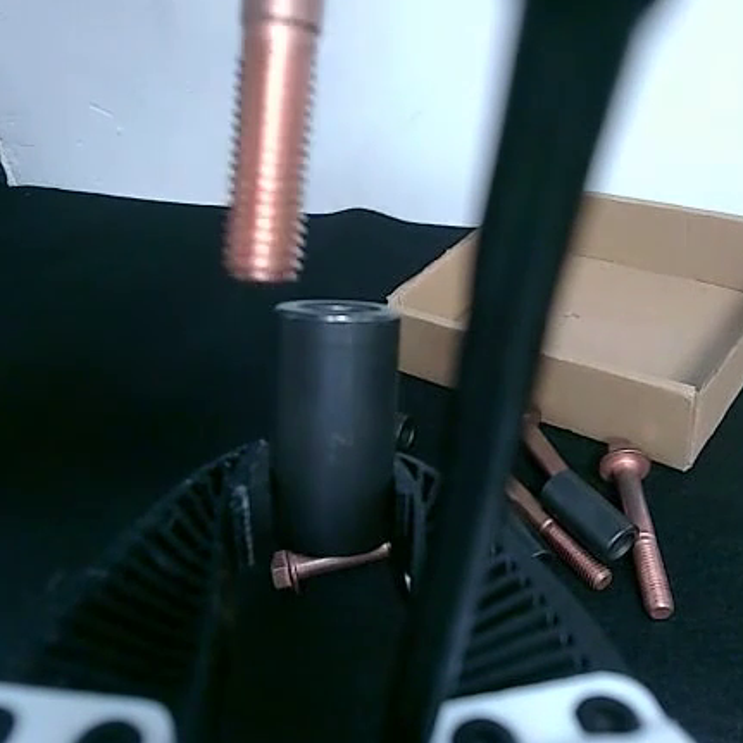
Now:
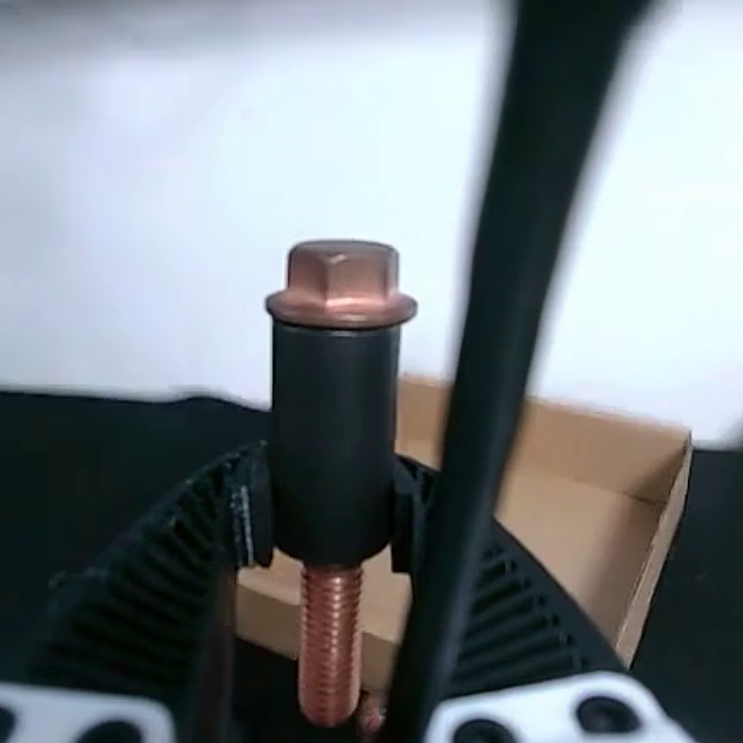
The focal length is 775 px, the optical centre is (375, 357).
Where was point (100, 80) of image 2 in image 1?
out of view
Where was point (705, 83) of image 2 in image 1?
out of view
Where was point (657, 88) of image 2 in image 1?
out of view
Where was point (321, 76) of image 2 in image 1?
out of view
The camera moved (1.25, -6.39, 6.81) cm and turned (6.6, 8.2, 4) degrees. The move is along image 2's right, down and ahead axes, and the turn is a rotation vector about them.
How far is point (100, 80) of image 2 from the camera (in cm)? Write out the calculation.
Match in image 1: out of view, so can't triangulate
Depth ≈ 45.6 cm
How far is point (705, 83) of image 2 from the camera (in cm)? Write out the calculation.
Match in image 1: out of view, so can't triangulate
Depth ≈ 34.9 cm
